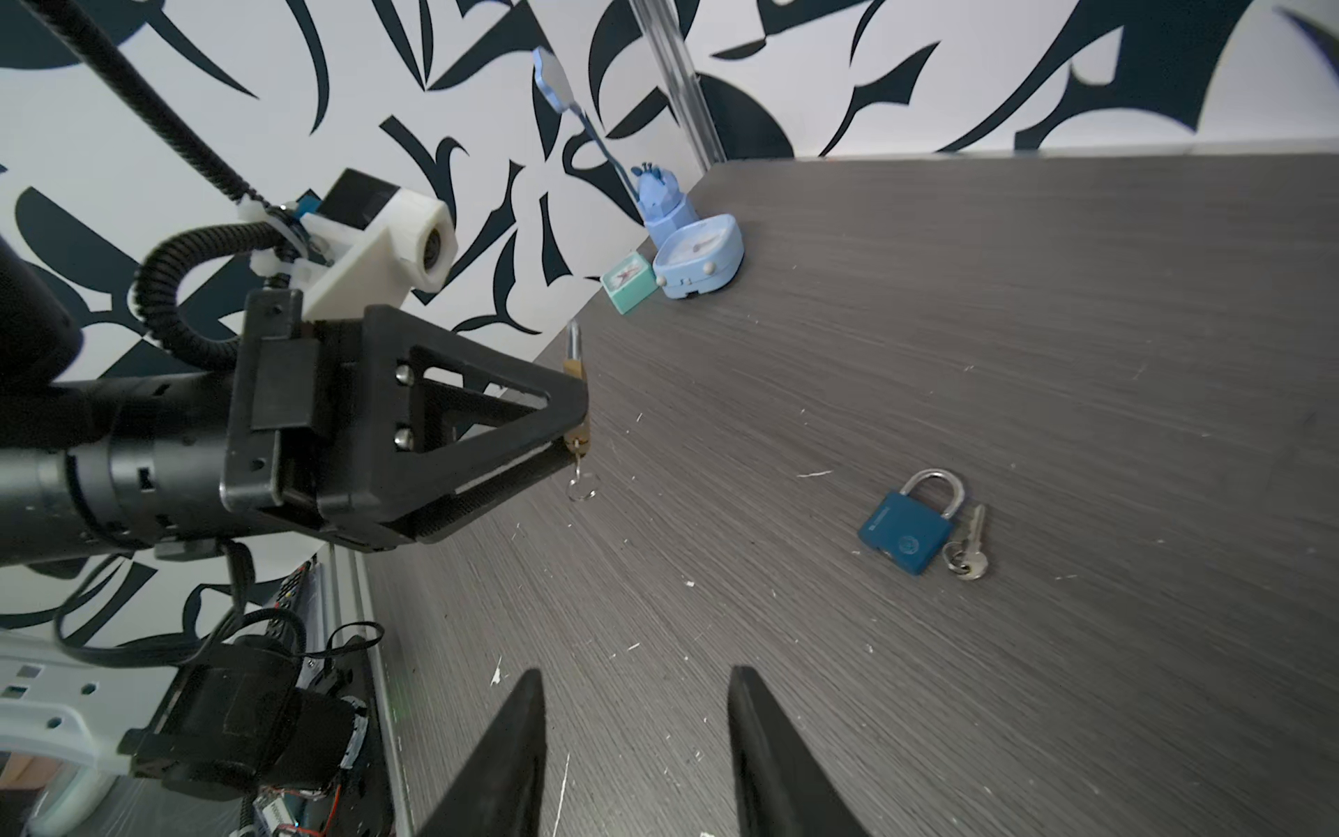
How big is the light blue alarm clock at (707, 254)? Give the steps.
Actual size ≈ 9.8 cm
Endpoints: (654, 272), (742, 243)
Size in pixels = √((742 - 654)² + (272 - 243)²) = 93 px
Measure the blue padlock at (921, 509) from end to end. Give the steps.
Actual size ≈ 6.6 cm
Endpoints: (887, 555), (950, 472)
Size in pixels = √((950 - 887)² + (555 - 472)²) = 104 px
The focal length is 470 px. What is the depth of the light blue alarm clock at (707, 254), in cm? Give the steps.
Distance = focal length × actual size / size in pixels = 470 × 9.8 / 93 = 49.5 cm
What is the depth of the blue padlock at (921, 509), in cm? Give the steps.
Distance = focal length × actual size / size in pixels = 470 × 6.6 / 104 = 29.8 cm
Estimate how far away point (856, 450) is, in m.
0.334
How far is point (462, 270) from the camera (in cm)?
63.1
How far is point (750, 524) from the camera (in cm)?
34.3
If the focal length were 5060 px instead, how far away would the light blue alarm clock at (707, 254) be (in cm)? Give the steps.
Distance = focal length × actual size / size in pixels = 5060 × 9.8 / 93 = 533.2 cm
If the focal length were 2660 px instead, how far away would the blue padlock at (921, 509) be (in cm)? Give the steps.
Distance = focal length × actual size / size in pixels = 2660 × 6.6 / 104 = 168.8 cm
